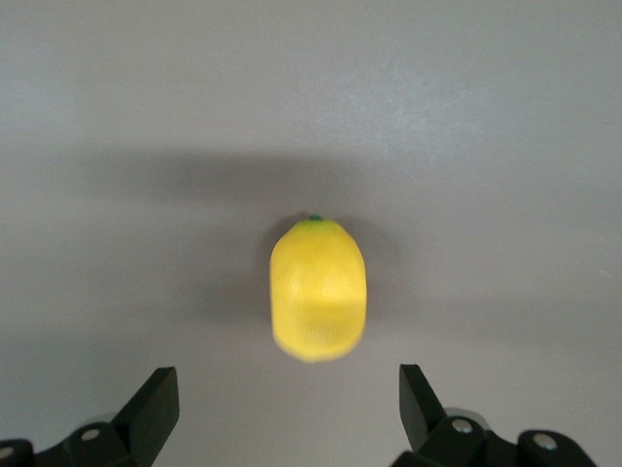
1. Please estimate how far the lemon lies ahead of the gripper tips along its pointing axis.
About 0.046 m
2. Move the end effector until it points at the lemon — how far in each direction, sideways and vertical?
Right: 0.014 m, then up: 0.028 m
